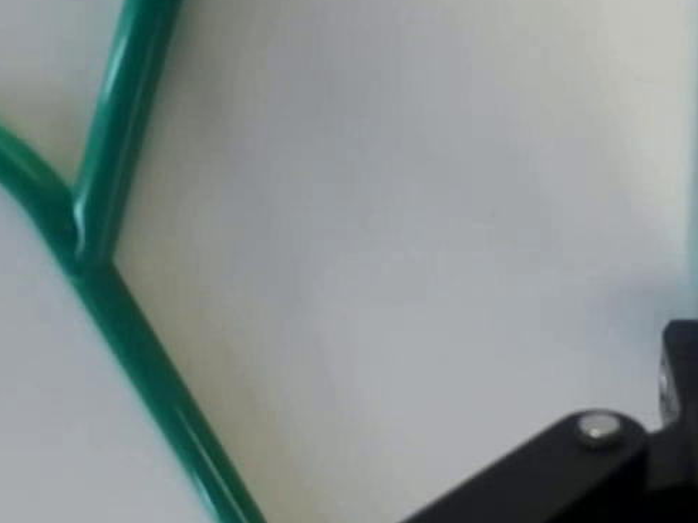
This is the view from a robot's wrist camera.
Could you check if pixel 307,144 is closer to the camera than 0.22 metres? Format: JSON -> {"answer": true}
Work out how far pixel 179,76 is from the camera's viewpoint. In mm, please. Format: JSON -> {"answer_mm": 175}
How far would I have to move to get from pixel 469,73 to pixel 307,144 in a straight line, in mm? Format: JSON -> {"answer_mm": 32}
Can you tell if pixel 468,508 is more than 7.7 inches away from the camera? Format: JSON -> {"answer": false}
